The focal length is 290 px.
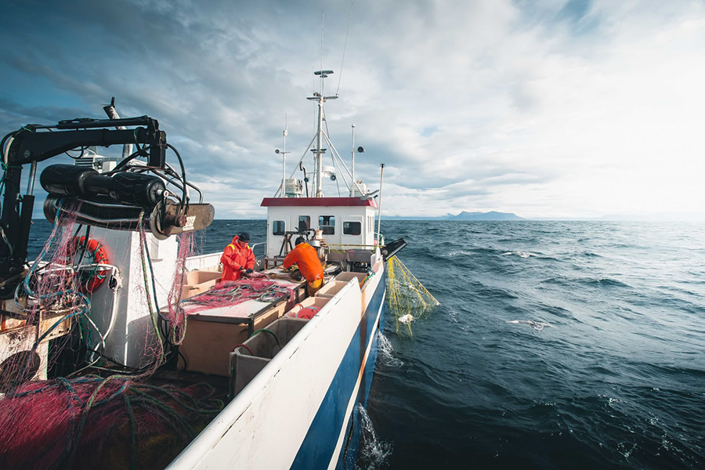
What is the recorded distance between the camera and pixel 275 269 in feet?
23.4

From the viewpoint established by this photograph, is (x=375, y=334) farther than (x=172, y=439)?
Yes

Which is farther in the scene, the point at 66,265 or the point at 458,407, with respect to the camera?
the point at 458,407

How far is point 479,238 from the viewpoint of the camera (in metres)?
45.5

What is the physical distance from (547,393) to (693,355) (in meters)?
5.39

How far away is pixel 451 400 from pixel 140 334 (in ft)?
17.6

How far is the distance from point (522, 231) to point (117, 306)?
249 feet

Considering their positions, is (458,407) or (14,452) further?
(458,407)

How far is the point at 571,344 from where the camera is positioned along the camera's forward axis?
8.09 m

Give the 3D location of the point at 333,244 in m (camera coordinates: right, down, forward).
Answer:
(-0.60, 0.31, 9.16)

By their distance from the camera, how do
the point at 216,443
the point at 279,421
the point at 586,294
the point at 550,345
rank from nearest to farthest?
1. the point at 216,443
2. the point at 279,421
3. the point at 550,345
4. the point at 586,294

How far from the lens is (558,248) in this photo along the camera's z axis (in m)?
33.6

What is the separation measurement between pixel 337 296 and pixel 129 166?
2.29 metres

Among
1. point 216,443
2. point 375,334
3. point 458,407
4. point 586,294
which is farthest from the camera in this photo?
point 586,294

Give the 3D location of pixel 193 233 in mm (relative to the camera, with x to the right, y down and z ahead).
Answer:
(-1451, -11, 2682)

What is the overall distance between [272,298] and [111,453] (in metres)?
2.15

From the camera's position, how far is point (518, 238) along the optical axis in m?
46.4

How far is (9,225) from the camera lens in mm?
2531

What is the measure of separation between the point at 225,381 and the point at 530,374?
650 centimetres

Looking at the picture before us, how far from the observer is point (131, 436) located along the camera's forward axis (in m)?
2.09

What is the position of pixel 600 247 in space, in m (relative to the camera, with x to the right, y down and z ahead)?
(29.94, 1.56, 35.41)

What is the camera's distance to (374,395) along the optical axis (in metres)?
5.87

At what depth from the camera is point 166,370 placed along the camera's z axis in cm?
334
